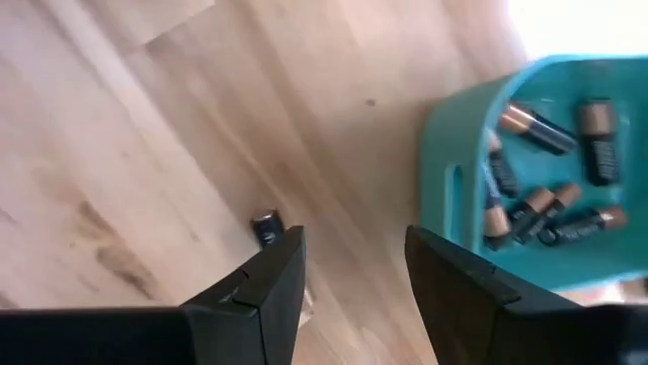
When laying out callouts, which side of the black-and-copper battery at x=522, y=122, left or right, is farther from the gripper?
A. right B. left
A
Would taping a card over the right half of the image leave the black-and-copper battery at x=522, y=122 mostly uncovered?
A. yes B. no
B
